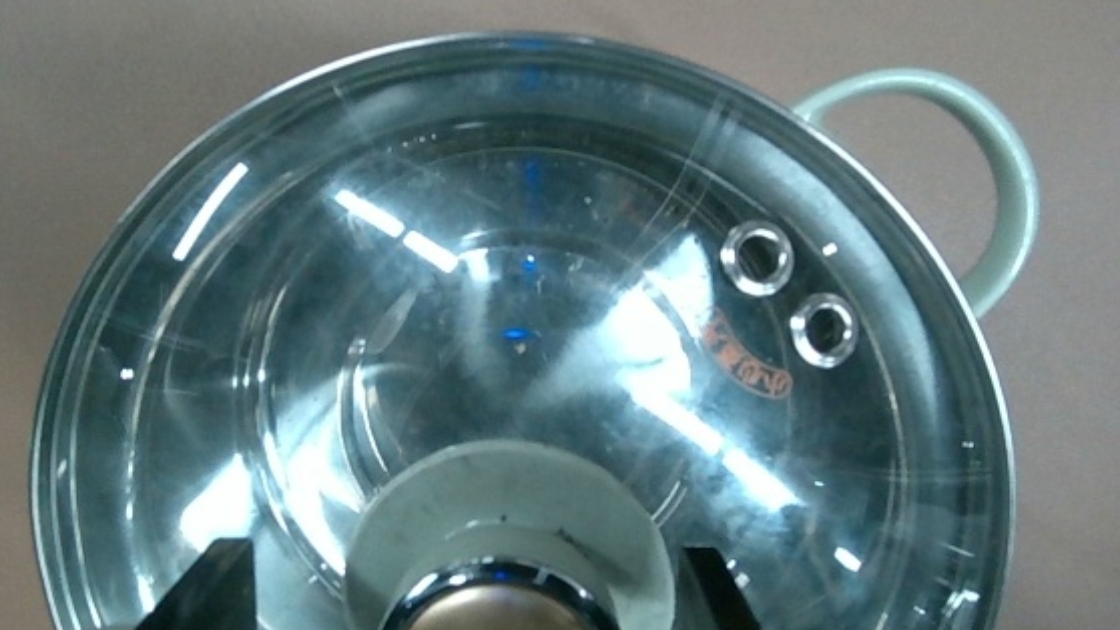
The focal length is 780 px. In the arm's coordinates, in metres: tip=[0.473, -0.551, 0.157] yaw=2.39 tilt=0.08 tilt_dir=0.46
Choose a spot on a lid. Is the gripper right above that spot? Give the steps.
Lid: at (579, 247)
Going straight down, the gripper lands at: (467, 591)
Offset right in the image: about 0.030 m
Offset up in the image: about 0.060 m
Image right, in the arm's axes = (cos(yaw), sin(yaw)) = (cos(2.39), sin(2.39)) = (-0.731, 0.683)
Image up, in the arm's axes = (-sin(yaw), cos(yaw)) = (-0.683, -0.731)
Move = offset right * image right + offset up * image up = 0.030 * (-0.731, 0.683) + 0.060 * (-0.683, -0.731) = (-0.063, -0.023) m
New position = tip + move = (0.473, -0.551) + (-0.063, -0.023) = (0.410, -0.574) m
Length of the move = sqrt((-0.063)^2 + (-0.023)^2) = 0.067 m
Lined up (within 0.02 m)? 0.067 >= 0.02, so no
